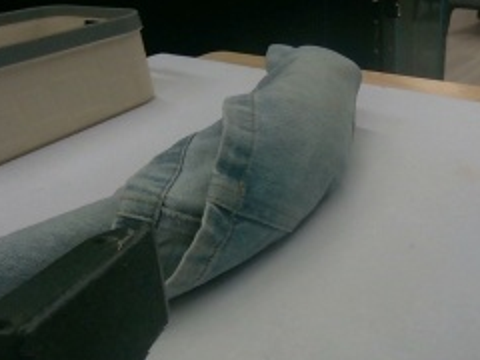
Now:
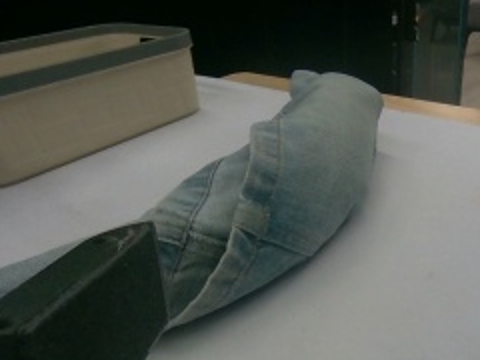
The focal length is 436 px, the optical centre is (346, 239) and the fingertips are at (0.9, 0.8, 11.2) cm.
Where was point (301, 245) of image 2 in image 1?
[279, 220]
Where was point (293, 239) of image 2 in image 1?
[270, 214]
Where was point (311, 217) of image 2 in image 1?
[288, 191]
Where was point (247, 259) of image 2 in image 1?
[223, 235]
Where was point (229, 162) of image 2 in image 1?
[202, 137]
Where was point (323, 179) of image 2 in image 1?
[299, 152]
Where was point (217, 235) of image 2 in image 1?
[190, 210]
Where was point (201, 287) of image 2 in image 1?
[176, 264]
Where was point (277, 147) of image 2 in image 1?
[251, 120]
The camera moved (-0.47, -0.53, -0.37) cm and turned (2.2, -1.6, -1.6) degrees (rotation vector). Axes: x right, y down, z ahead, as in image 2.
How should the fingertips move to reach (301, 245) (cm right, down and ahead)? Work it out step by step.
Same point in image 1: (279, 220)
Lens distortion: small, but the parallax is too slight for a reliable depth
Depth by eye ≈ 25.3 cm
Right of the camera = (x - centre x) * depth / focal length = (301 - 346) * 25.3 / 436 = -2.6 cm
Down from the camera = (y - centre y) * depth / focal length = (245 - 239) * 25.3 / 436 = 0.3 cm
Offset = (right, down, depth) - fingertips = (-2.6, 0.3, 25.3) - (0.9, 0.8, 11.2) = (-3.5, -0.5, 14.1) cm
Between the fingers? no
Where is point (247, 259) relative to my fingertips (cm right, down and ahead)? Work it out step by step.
Same point in image 1: (223, 235)
Lens distortion: small
Corrected for the turn = (223, 235) rotated by (-2.2, 1.6, 1.6) degrees = (236, 248)
Parallax in x = 236 - 247 = -11 px
Pixels from centre = 236 - 346 = -110 px
Depth = (focal length * move right - pixels from centre * move ahead) / parallax = (436 * (-0.47) - (-110) * (-0.37)) / (-11) = (-204.92 - 40.7) / (-11) = -245.62 / (-11) = 22.3 cm
Right of the camera = (x - centre x) * depth / focal length = (247 - 346) * 22.3 / 436 = -5.1 cm
Down from the camera = (y - centre y) * depth / focal length = (259 - 239) * 22.3 / 436 = 1.0 cm
Offset = (right, down, depth) - fingertips = (-5.1, 1.0, 22.3) - (0.9, 0.8, 11.2) = (-6.0, 0.2, 11.1) cm
Between the fingers? no
